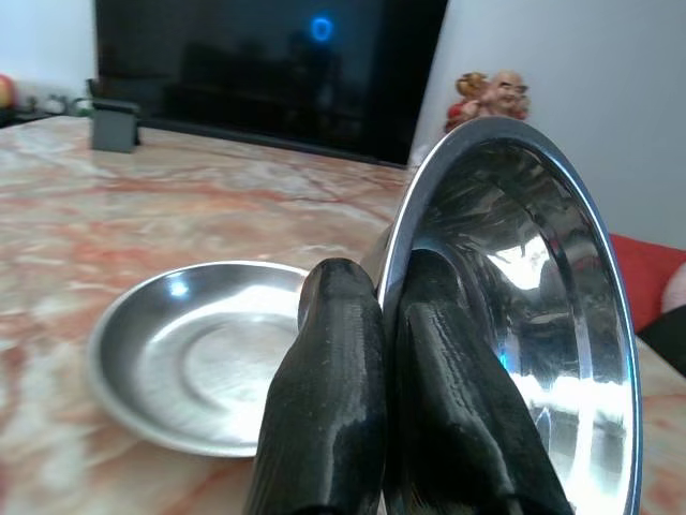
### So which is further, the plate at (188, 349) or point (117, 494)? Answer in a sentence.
Between the plate at (188, 349) and point (117, 494), the more distant from the lens is the plate at (188, 349).

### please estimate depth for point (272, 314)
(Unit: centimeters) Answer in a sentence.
From the lens, point (272, 314) is about 34.5cm away.

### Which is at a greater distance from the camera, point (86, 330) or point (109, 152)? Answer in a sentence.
Between point (86, 330) and point (109, 152), the object deeper in the scene is point (109, 152).

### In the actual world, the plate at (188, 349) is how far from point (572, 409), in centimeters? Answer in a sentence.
A straight line from the plate at (188, 349) to point (572, 409) would be 23.7cm long.

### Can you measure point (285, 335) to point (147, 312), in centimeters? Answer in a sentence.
Point (285, 335) and point (147, 312) sit about 9.9cm from each other.

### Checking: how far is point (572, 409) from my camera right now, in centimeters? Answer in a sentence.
Point (572, 409) is at a depth of 17.6cm.

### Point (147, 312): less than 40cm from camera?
yep

